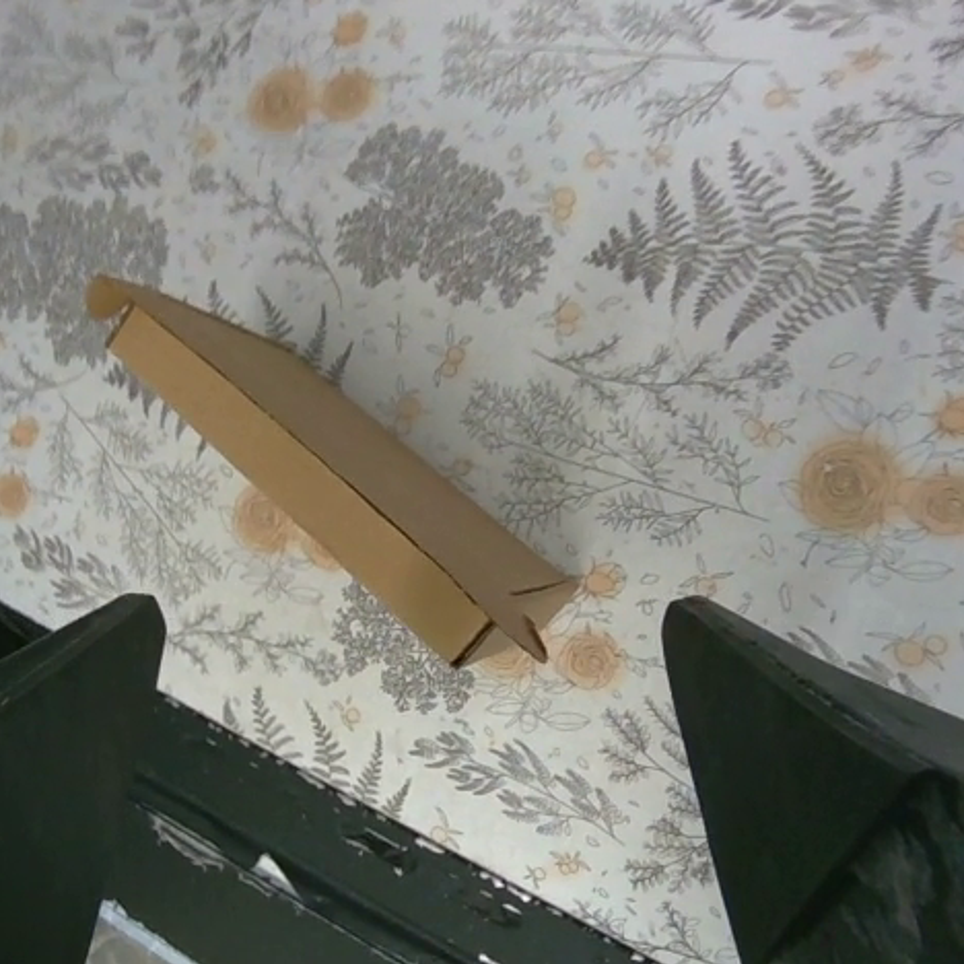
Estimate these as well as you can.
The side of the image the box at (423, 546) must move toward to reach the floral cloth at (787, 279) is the right.
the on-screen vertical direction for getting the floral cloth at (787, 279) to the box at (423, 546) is down
